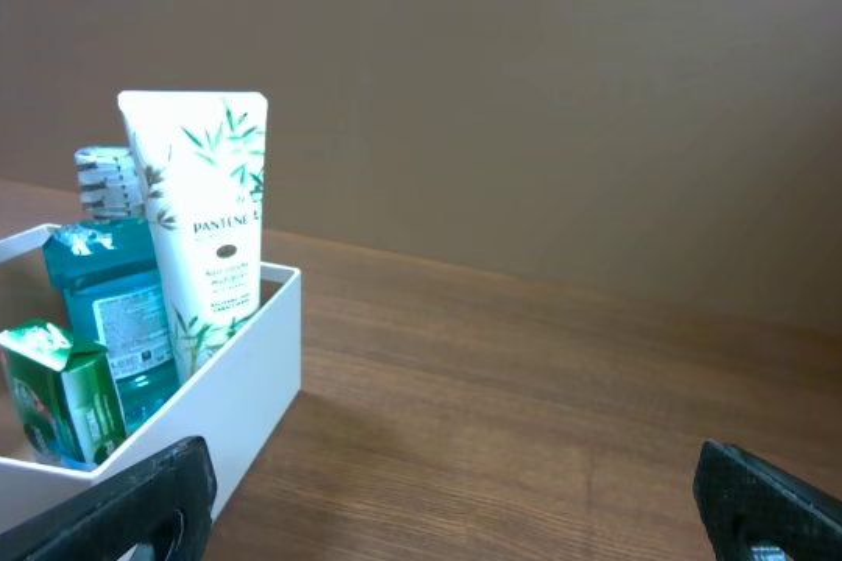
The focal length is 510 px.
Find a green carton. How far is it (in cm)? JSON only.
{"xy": [55, 363], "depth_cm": 24.0}
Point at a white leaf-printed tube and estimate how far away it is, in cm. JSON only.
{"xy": [194, 130], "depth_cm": 26.1}
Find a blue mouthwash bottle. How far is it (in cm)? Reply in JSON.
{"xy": [100, 250], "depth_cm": 27.4}
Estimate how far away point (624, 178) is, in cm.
56.9
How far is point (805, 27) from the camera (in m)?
0.48
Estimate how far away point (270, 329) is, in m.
0.30
